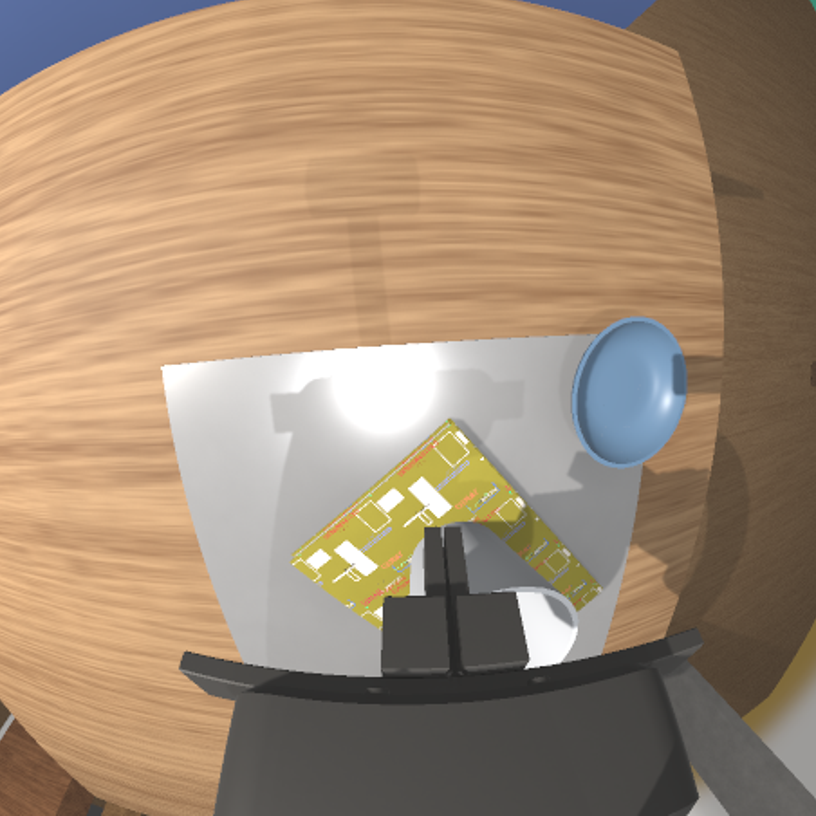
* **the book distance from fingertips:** 11.4 centimeters
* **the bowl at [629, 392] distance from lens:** 24.4 centimeters
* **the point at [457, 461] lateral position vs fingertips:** 1.9 centimeters right
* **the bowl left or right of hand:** Right
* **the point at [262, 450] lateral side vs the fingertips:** Left
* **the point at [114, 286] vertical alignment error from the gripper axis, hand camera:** 5.9 centimeters up
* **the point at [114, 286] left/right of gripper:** Left
